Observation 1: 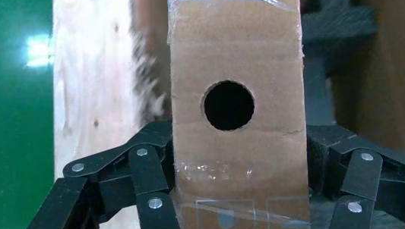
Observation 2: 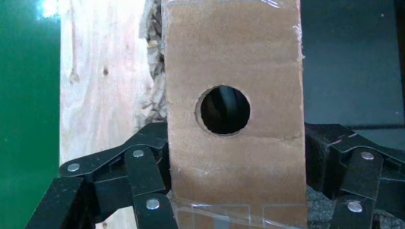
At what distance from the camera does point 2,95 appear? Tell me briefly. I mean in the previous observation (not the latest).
Somewhere near 54.2 centimetres.
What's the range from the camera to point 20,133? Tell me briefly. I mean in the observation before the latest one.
Point 20,133 sits about 53.7 centimetres away.
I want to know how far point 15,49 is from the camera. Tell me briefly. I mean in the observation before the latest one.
The camera is 54.4 centimetres from point 15,49.
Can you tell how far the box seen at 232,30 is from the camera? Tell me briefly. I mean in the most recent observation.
The camera is 12.5 centimetres from the box seen at 232,30.
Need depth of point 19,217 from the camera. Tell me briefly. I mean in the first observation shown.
I'd say 53.3 centimetres.
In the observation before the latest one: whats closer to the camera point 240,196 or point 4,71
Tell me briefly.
point 240,196
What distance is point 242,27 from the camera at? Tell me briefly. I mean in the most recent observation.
Somewhere near 12.4 centimetres.
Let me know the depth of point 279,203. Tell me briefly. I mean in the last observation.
Somewhere near 12.9 centimetres.
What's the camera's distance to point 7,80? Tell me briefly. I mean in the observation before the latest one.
Somewhere near 54.3 centimetres.
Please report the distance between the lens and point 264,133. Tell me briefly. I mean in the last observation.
Maybe 12.7 centimetres.
